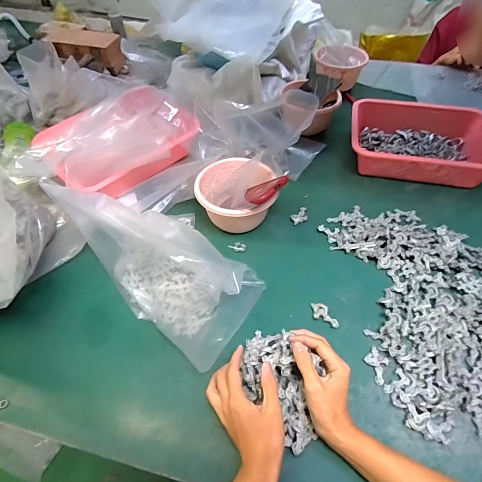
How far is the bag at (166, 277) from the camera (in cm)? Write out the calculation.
Endpoints: (41, 183), (227, 344)
Actual span ≈ 39.5 cm
Span in the image = sqrt((227 - 41)^2 + (344 - 183)^2) = 246 px
Focal length ≈ 330 px
Depth = focal length * actual span / span in the image = 330 * 39.5 / 246 = 53.0 cm
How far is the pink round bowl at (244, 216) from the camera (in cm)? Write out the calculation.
Endpoints: (194, 193), (278, 193)
Actual span ≈ 16.0 cm
Span in the image = 278 - 194 = 84 px
Depth = focal length * actual span / span in the image = 330 * 16.0 / 84 = 62.9 cm
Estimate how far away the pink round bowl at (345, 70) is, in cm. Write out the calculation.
Endpoints: (313, 59), (369, 59)
Actual span ≈ 16.0 cm
Span in the image = 369 - 313 = 56 px
Depth = focal length * actual span / span in the image = 330 * 16.0 / 56 = 94.3 cm
